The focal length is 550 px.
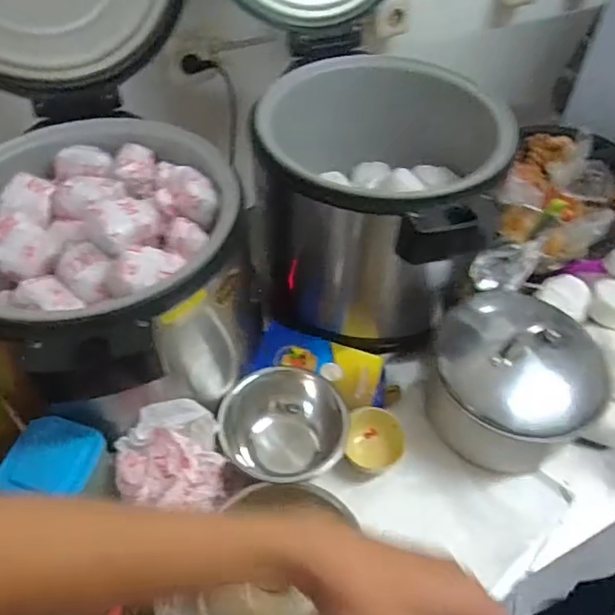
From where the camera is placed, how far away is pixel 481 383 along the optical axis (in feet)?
2.535

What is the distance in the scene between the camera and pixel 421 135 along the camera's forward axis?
2.953 ft

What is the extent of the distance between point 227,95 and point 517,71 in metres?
0.847

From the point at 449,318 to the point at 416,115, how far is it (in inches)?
13.34

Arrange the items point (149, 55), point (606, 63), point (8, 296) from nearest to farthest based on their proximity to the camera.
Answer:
point (8, 296)
point (149, 55)
point (606, 63)

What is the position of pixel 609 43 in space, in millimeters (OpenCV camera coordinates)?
(610, -534, 1108)

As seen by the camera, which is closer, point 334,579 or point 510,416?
point 334,579

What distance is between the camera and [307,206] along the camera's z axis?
30.46 inches

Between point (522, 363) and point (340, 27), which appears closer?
point (522, 363)

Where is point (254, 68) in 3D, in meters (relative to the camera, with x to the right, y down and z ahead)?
(-0.101, -0.457, 1.047)

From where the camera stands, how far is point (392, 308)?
851 mm

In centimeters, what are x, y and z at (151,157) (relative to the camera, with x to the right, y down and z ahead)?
(-21.2, -20.4, 74.4)

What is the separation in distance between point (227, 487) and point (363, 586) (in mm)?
479

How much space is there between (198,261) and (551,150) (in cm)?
86.4

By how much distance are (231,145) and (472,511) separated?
805mm

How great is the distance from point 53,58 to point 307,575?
2.216 feet

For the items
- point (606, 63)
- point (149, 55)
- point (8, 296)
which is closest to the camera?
point (8, 296)

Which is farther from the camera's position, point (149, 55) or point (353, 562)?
point (149, 55)

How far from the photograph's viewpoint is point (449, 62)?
1328 millimetres

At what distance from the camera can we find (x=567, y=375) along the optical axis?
70.6cm

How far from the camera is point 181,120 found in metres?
1.067

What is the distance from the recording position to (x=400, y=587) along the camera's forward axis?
29.5 cm

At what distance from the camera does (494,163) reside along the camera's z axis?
70.5 cm
